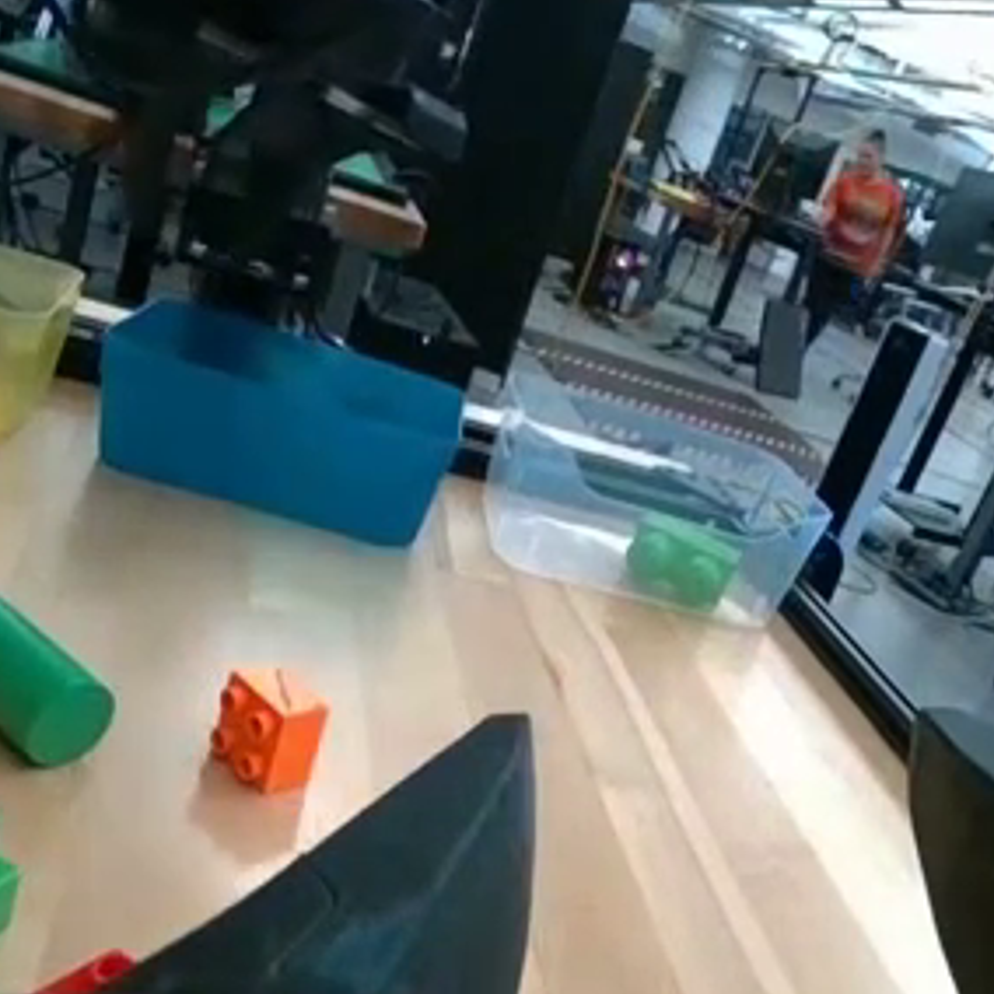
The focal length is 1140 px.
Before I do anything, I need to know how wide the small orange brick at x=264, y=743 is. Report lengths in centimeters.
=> 3.4 cm
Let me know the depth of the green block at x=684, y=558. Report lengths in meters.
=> 0.664 m
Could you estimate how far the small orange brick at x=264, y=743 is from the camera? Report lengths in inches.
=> 14.8 in
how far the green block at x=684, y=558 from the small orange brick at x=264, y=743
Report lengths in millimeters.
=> 335 mm
